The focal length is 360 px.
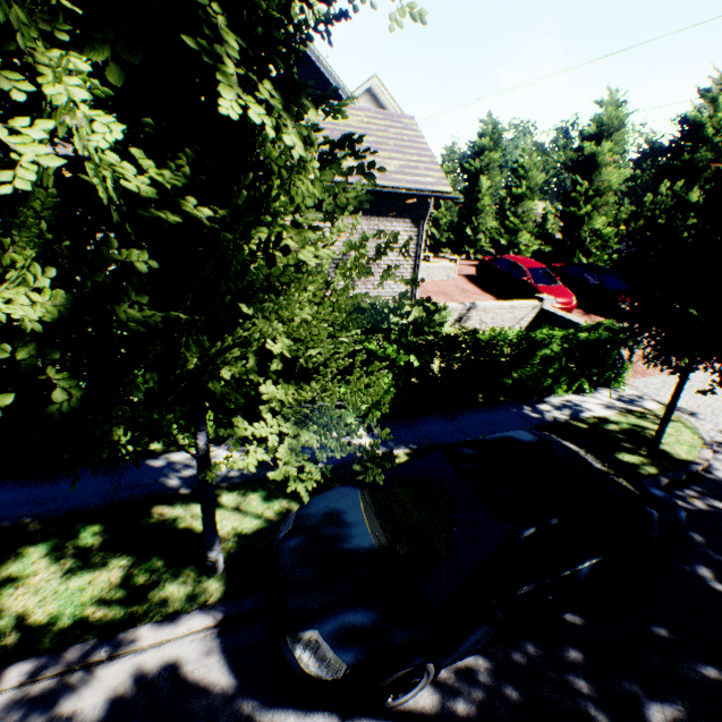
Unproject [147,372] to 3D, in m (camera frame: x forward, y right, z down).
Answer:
(2.67, -1.57, 0.08)

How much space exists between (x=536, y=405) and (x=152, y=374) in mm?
8690

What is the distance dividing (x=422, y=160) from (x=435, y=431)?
26.1 feet

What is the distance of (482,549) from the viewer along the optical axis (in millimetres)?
3362

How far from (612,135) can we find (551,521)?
2694 cm

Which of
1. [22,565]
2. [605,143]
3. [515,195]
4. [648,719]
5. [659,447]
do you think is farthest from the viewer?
[515,195]

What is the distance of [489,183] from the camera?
101 ft

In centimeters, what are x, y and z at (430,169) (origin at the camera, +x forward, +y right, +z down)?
(1051, 200, -554)

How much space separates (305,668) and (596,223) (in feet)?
92.3

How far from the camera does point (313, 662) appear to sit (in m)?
3.05

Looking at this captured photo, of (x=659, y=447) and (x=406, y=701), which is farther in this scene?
(x=659, y=447)

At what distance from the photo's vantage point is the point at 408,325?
3.41 metres

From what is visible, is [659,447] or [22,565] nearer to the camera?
[22,565]

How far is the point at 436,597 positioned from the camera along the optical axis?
319 centimetres

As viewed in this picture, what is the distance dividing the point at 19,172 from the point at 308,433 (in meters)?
2.59

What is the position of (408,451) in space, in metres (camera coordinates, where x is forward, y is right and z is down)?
(6.88, 0.90, 1.72)

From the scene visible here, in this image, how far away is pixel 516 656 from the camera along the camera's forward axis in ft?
12.5

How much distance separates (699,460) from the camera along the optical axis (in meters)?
7.16

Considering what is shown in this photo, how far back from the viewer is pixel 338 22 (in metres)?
2.59

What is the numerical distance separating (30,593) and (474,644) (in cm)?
475

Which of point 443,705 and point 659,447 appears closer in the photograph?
point 443,705

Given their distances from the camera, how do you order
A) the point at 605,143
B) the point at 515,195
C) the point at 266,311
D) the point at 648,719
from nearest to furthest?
the point at 266,311 < the point at 648,719 < the point at 605,143 < the point at 515,195

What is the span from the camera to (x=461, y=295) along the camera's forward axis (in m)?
15.5
